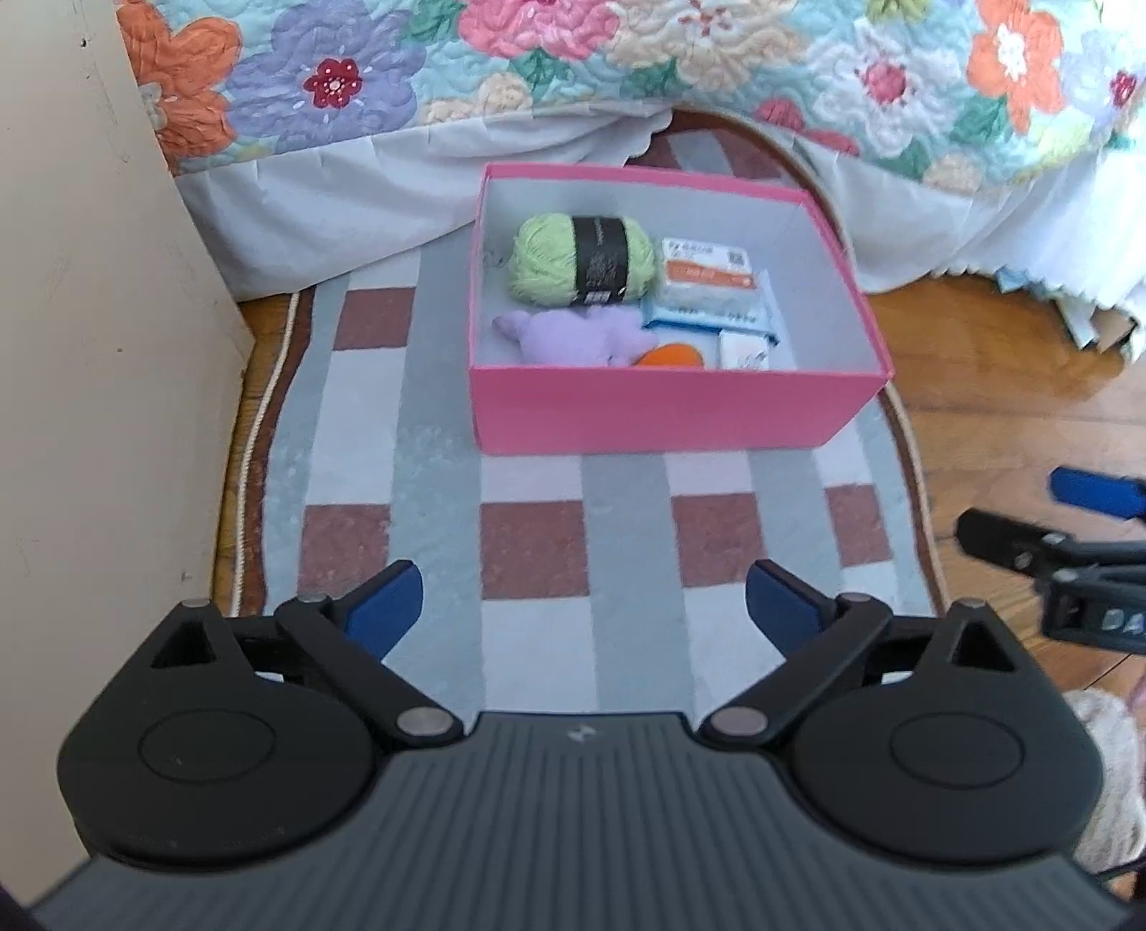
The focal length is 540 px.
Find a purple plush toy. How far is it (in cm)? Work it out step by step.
Location: (602, 334)
Opposite edges: (506, 336), (655, 336)
Span in pixels = 655 - 506 = 149 px
Real span ~ 11.8 cm
Distance from the camera = focal length * real span / span in pixels = 540 * 11.8 / 149 = 42.8 cm
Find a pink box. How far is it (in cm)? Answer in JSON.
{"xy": [527, 409], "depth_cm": 33.2}
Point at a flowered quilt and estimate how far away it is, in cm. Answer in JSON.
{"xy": [957, 95], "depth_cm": 28.9}
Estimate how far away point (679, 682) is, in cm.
32.4
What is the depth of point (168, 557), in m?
0.26
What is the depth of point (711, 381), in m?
0.32
